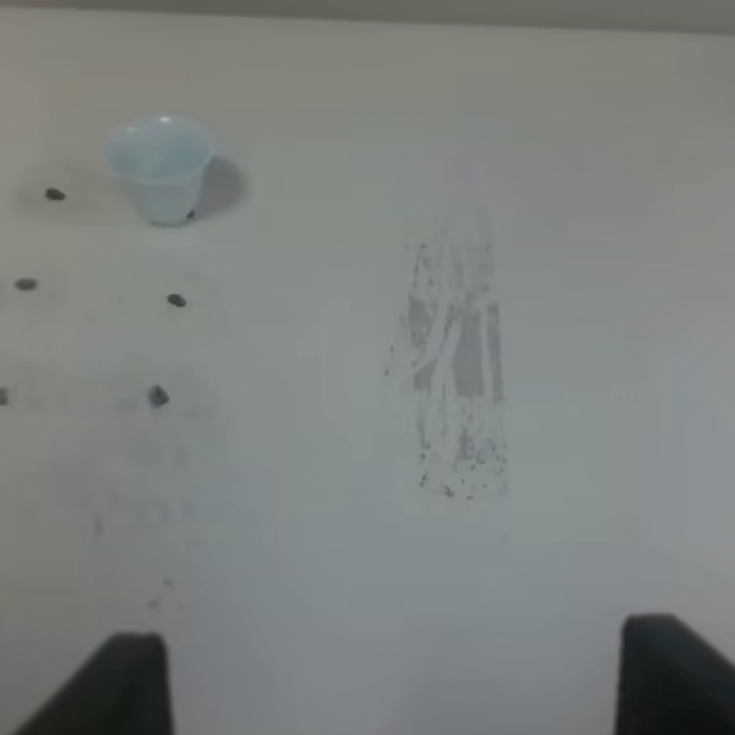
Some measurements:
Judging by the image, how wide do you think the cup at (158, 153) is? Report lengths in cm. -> 5.3
